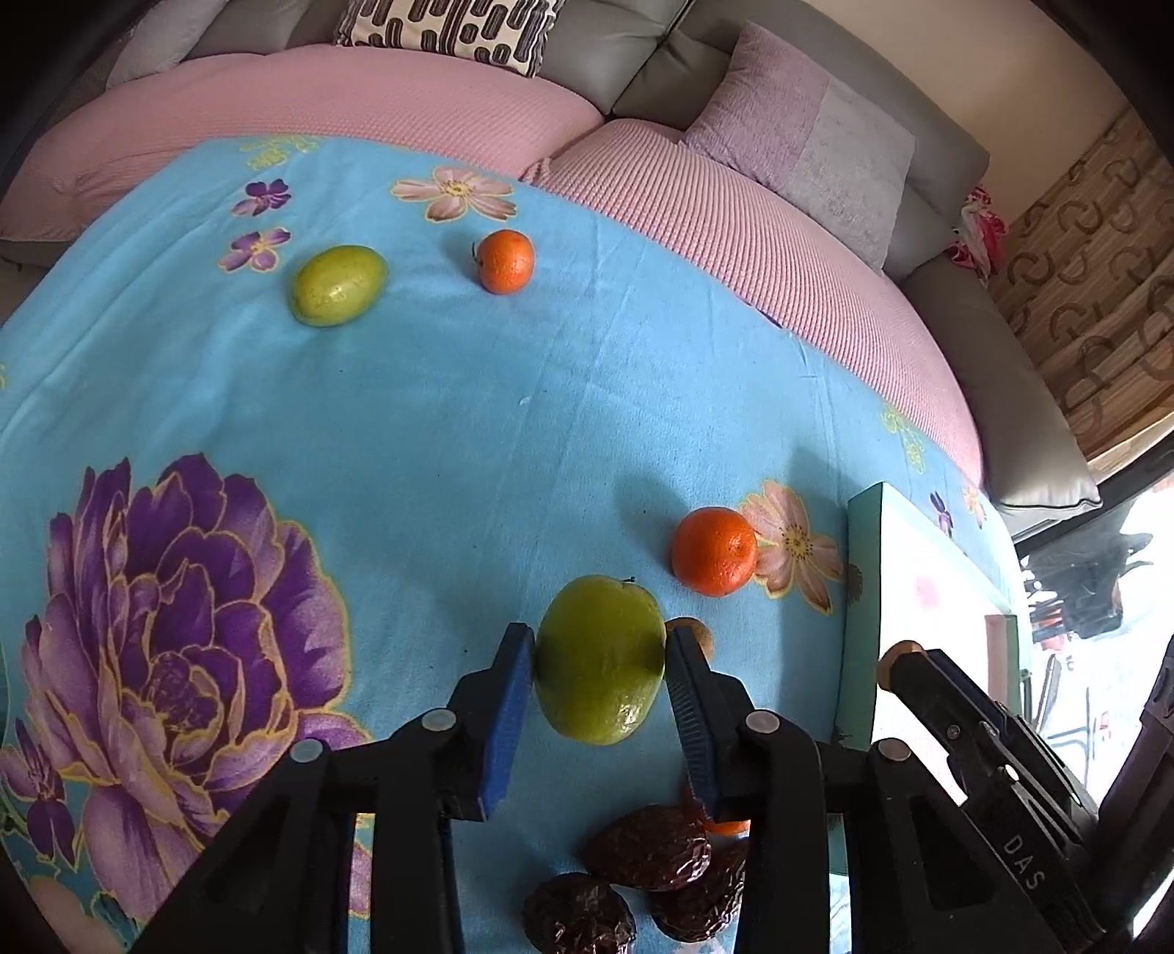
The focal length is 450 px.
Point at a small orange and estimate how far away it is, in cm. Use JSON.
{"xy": [715, 544], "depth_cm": 17.9}
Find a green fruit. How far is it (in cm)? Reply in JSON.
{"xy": [601, 634], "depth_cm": 11.1}
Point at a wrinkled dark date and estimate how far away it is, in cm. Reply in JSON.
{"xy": [654, 849], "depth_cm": 12.2}
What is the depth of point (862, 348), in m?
0.415
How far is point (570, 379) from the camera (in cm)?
21.5
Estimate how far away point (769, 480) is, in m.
0.249
